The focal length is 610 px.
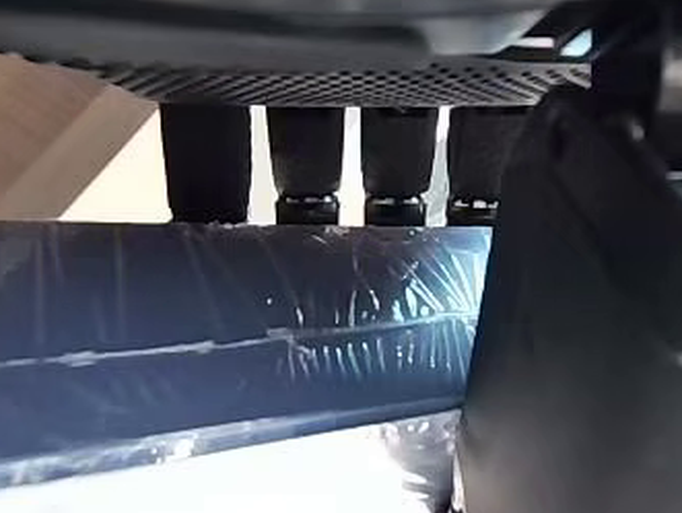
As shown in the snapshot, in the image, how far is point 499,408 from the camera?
74mm

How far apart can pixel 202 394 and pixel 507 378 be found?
40 millimetres

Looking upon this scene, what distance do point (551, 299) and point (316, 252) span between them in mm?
52

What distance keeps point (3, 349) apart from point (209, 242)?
33mm

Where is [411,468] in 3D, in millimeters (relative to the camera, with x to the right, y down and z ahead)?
(11, 33, 100)

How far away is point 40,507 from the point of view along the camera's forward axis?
0.257ft

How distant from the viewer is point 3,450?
7.5cm

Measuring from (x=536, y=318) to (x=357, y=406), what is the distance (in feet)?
0.114

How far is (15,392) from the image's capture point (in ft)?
0.257

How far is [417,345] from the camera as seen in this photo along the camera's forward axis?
0.098 m

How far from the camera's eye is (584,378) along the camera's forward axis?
0.057 m

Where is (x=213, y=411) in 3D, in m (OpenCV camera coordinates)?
(-0.017, 0.020, 0.084)

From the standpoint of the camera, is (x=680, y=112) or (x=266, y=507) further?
(x=266, y=507)

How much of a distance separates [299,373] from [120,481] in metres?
0.026

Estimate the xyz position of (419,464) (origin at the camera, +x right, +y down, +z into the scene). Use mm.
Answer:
(13, 33, 100)

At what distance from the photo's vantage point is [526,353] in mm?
67

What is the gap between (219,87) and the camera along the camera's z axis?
95mm

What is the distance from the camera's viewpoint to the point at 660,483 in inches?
2.09

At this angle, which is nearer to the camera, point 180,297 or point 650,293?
point 650,293

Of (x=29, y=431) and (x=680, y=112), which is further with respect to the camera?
(x=29, y=431)
